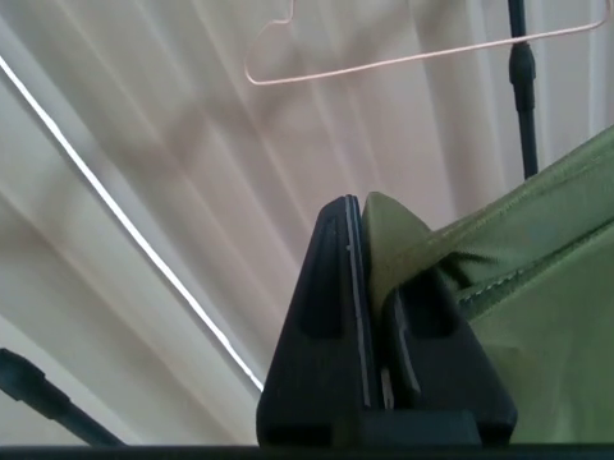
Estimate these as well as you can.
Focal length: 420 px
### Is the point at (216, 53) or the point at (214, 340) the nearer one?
point at (216, 53)

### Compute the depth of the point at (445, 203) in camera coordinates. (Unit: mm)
986

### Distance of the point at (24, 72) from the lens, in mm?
557

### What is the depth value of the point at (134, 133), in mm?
645

